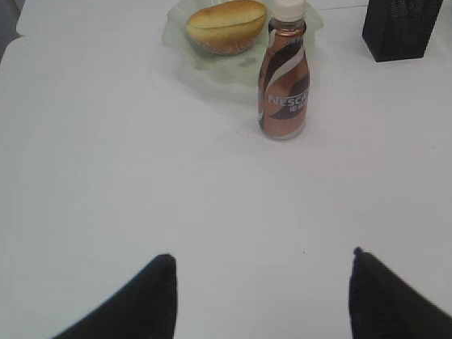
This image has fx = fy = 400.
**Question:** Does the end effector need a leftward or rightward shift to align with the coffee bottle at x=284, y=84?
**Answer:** right

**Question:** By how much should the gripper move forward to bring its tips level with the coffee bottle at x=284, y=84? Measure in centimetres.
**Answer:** ~32.6 centimetres

